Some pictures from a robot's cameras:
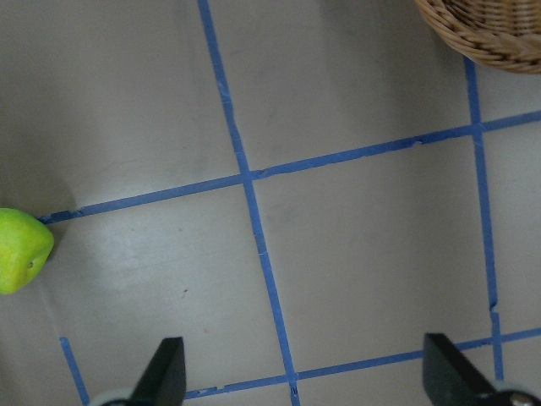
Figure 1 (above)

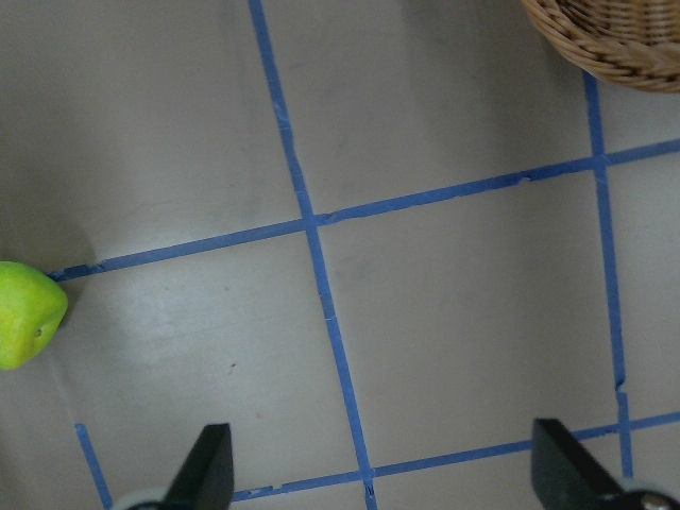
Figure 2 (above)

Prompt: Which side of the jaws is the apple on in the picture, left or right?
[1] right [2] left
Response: 2

